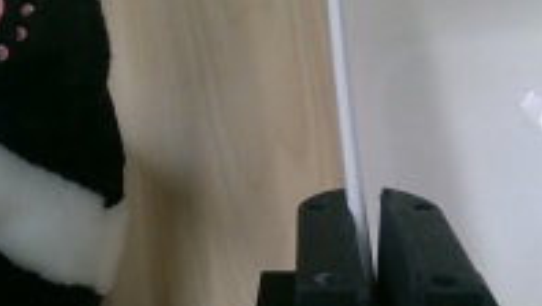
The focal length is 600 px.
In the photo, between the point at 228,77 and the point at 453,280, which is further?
the point at 228,77

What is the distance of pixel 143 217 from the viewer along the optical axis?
9.95 inches

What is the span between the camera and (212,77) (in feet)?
0.894

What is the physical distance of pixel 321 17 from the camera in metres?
0.278

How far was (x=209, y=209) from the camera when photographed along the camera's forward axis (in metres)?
0.251

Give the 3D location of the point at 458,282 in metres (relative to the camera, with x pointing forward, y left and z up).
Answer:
(0.074, -0.024, -0.017)

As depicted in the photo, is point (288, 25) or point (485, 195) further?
point (288, 25)

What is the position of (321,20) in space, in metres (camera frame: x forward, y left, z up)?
(0.278, -0.024, 0.061)

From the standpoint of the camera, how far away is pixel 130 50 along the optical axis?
28.1cm

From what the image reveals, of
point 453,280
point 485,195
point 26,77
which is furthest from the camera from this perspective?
point 485,195

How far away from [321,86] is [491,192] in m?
0.086

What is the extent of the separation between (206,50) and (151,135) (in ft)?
0.154

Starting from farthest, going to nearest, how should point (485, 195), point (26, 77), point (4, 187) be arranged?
1. point (485, 195)
2. point (4, 187)
3. point (26, 77)

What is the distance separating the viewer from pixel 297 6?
281 millimetres

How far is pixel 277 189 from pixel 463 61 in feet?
0.312

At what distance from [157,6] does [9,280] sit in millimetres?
163

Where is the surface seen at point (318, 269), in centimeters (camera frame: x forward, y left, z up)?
(7.9, -0.7, -1.6)

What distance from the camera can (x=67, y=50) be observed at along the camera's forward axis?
0.150 m

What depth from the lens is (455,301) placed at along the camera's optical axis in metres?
0.072

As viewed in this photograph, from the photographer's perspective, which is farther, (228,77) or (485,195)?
(228,77)

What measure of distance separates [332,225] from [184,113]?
0.184 metres

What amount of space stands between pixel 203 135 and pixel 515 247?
13.7 centimetres

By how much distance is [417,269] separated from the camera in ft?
0.255
